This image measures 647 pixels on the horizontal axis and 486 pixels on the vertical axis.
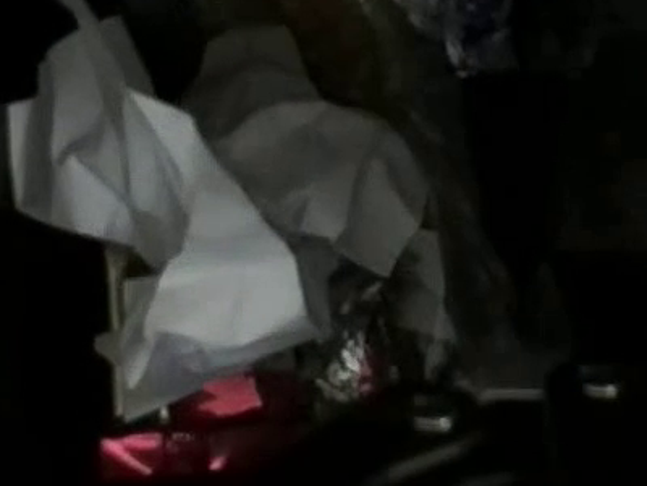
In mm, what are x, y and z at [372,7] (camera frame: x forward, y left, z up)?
(255, -11, 51)

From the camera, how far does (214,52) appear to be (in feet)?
0.84

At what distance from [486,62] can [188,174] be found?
0.07 metres

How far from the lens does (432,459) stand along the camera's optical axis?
0.12 metres

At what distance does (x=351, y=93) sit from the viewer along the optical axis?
261 mm

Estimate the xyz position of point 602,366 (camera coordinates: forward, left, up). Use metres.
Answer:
(0.129, -0.031, -0.014)

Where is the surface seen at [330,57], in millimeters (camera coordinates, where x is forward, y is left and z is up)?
(260, -2, 41)

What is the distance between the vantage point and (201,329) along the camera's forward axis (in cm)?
22.1

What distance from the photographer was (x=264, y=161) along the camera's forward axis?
0.23 m

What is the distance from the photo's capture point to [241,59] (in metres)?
0.26

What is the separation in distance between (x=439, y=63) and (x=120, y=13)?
71 millimetres

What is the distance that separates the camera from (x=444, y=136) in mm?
259

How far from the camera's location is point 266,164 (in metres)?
0.23

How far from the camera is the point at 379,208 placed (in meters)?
0.24
